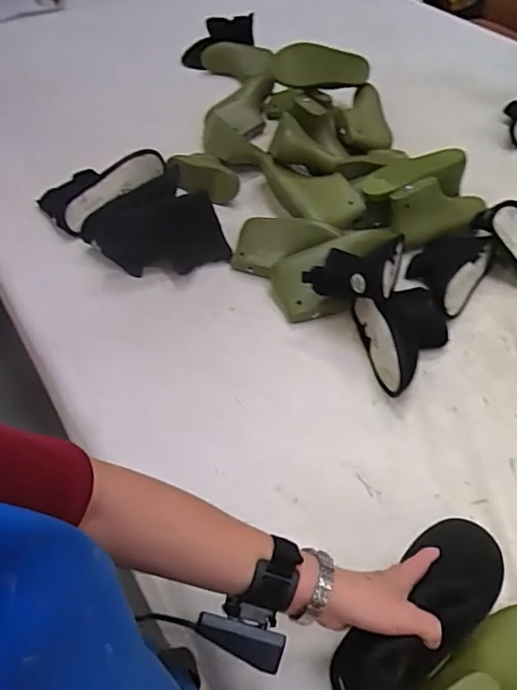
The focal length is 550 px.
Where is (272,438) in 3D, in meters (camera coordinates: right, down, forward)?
(0.017, 0.115, 0.671)

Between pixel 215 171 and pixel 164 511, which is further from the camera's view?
pixel 215 171

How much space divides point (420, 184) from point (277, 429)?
0.449 m

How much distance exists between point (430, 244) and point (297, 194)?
0.227m

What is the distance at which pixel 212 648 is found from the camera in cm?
52.4

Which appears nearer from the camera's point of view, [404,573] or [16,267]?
[404,573]

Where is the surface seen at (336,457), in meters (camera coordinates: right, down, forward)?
(0.094, 0.135, 0.660)

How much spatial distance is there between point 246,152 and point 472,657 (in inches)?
32.78

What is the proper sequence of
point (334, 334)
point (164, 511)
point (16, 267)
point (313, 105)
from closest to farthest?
point (164, 511)
point (334, 334)
point (16, 267)
point (313, 105)

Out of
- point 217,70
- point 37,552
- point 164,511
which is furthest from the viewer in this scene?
point 217,70

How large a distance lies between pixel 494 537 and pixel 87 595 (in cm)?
47.9

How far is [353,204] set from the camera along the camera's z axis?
2.905ft

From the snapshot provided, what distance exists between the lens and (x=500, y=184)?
1018 millimetres

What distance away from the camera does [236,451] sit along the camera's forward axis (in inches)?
26.02

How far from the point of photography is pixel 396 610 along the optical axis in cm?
42.9

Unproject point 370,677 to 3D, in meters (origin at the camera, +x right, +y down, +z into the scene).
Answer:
(0.101, 0.299, 0.492)

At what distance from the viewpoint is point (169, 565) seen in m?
0.407

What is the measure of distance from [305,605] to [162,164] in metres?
0.769

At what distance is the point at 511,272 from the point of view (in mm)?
883

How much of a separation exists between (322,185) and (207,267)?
0.784 ft

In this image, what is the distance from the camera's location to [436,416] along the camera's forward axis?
693 mm

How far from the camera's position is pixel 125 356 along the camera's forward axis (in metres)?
0.767

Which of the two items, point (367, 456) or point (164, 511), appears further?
point (367, 456)
